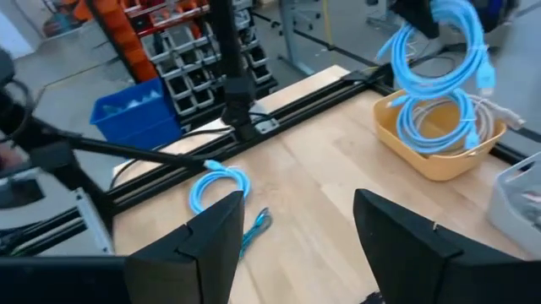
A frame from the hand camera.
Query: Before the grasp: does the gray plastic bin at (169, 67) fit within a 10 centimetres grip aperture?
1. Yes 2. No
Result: 2.
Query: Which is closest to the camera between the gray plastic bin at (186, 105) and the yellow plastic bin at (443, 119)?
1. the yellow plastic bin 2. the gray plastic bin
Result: 1.
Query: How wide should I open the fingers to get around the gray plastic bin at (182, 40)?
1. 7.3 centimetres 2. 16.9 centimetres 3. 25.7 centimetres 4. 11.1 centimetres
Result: 2.
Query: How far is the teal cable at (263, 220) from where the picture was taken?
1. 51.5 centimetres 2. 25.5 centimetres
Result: 1.
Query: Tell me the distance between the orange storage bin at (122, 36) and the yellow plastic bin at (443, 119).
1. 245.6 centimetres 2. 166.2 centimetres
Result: 1.
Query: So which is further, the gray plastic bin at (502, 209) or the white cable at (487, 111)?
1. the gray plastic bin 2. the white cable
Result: 2.
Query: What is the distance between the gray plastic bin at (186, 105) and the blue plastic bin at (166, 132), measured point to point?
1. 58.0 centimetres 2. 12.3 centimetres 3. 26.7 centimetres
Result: 3.
